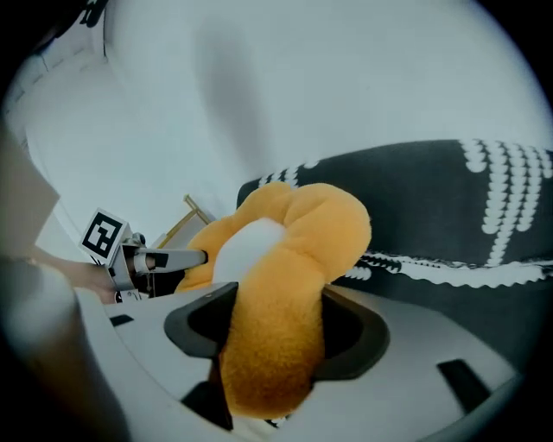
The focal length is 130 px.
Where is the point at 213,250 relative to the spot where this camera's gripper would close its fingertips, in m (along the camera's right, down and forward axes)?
(-0.086, -0.004, 0.081)

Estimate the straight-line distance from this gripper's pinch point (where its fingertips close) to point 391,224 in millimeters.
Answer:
322

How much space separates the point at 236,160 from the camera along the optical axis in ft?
1.741

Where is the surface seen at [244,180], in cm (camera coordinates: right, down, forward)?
(-13.7, -17.7, 58.8)

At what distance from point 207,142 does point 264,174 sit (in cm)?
34.3

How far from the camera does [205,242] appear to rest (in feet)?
0.627

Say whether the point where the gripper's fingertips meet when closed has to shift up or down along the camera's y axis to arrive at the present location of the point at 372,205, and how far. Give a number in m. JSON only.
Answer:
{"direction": "up", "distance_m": 0.086}

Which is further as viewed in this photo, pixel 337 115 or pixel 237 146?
pixel 237 146

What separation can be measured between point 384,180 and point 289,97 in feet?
1.011

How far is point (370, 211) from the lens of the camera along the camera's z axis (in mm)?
274

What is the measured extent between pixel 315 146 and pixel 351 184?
0.145 meters

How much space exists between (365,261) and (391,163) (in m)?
0.276

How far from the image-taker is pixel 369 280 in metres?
0.303

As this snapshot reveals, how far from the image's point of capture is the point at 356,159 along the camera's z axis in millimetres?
260

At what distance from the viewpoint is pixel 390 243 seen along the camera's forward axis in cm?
27.3

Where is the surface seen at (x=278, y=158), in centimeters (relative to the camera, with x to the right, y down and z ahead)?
(1.5, -20.5, 41.9)

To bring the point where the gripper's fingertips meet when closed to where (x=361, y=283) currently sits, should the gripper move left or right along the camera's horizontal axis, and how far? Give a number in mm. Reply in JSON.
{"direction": "right", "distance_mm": 257}

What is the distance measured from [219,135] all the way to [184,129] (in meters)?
0.294

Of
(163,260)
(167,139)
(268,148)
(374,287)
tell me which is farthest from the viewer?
(167,139)

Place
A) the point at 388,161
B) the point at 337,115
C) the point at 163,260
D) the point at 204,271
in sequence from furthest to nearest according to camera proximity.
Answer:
the point at 337,115, the point at 388,161, the point at 204,271, the point at 163,260

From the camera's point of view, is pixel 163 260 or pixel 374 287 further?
pixel 374 287

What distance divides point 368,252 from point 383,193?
0.184 m

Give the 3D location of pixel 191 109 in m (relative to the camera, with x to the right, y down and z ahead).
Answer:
(-0.377, -0.500, 0.430)

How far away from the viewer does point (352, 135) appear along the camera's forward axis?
0.258 meters

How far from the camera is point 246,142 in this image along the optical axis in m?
0.438

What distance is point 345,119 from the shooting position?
9.48 inches

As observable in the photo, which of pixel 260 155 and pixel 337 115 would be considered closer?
pixel 337 115
